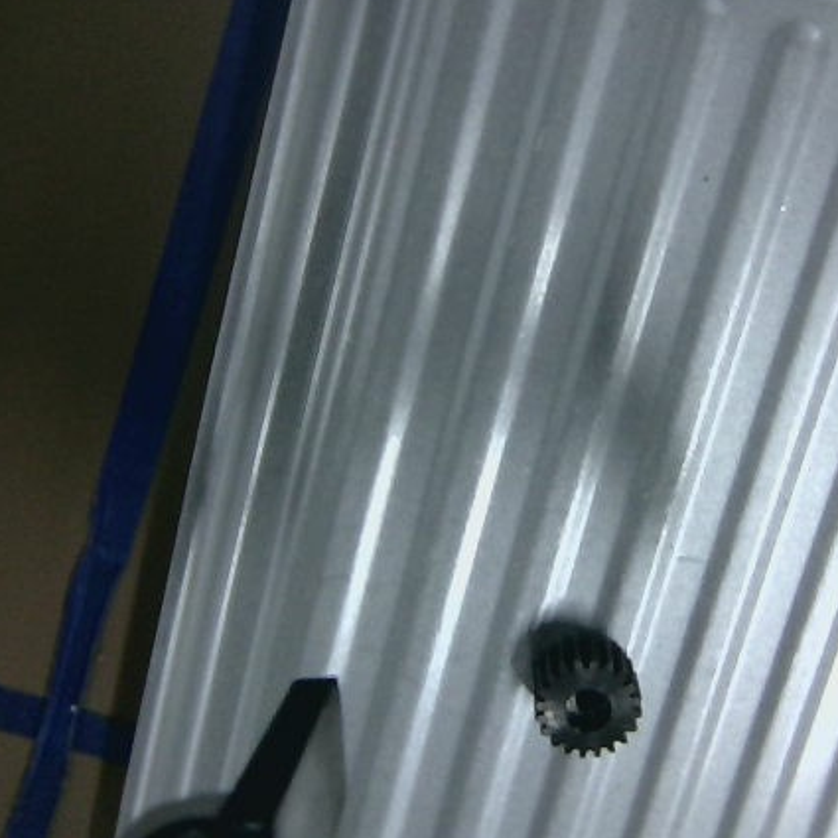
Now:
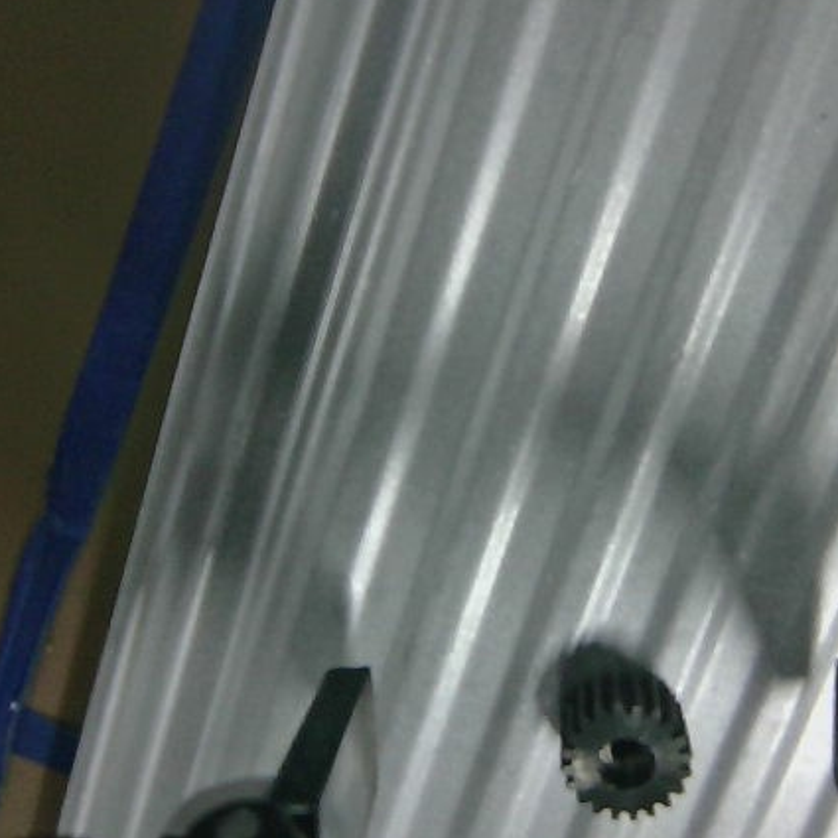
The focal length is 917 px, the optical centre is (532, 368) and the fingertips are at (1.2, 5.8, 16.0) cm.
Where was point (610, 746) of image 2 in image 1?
[575, 697]
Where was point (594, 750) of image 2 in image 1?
[562, 701]
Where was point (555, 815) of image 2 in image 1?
[534, 760]
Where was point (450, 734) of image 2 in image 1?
[443, 701]
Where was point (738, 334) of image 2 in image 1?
[652, 355]
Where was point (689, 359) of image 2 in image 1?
[615, 376]
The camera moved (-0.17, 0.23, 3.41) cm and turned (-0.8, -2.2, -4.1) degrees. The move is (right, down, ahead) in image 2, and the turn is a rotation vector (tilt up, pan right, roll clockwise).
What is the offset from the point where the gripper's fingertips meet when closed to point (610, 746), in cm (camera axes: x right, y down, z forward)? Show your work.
In image 1: (575, 697)
Lens distortion: small
Without the rotation = (575, 697) rotated by (0.8, 2.2, 4.1) degrees = (587, 687)
Disparity in y = 687 - 746 = -59 px
Pixels from centre = 687 - 368 = 319 px
Depth = (focal length · move down - pixels from centre · move ahead) / disparity = (917 · 0.23 - 319 · 3.41) / (-59) = (210.91 - 1087.79) / (-59) = -876.88 / (-59) = 14.9 cm
Right of the camera = (x - centre x) · depth / focal length = (610 - 532) · 14.9 / 917 = 1.3 cm
Down from the camera = (y - centre y) · depth / focal length = (746 - 368) · 14.9 / 917 = 6.1 cm
From the fingertips = (right, down, depth) - fingertips = (1.3, 6.1, 14.9) - (1.2, 5.8, 16.0) = (0.1, 0.3, -1.1) cm
Between the fingers? yes
